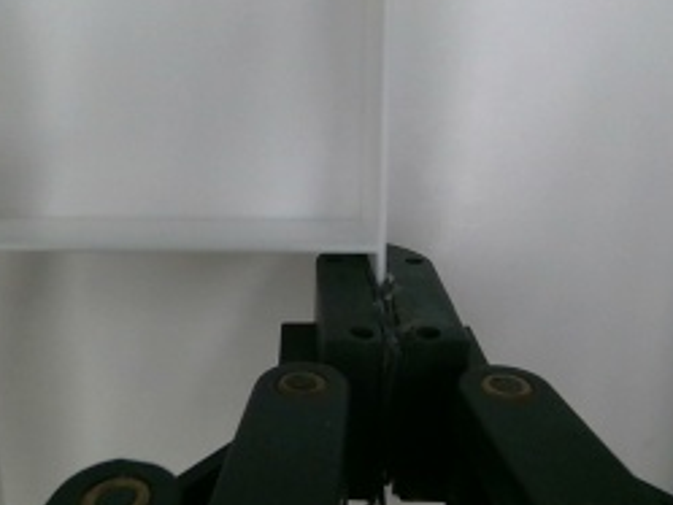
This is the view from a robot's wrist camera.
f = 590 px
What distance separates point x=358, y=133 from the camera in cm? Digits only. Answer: 16.0
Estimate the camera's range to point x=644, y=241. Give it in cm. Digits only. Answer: 16.6
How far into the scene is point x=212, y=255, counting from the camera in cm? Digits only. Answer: 16.3
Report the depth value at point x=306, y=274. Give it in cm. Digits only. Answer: 16.3
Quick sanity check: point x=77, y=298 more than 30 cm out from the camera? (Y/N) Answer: N
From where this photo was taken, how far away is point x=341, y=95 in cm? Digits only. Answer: 15.8
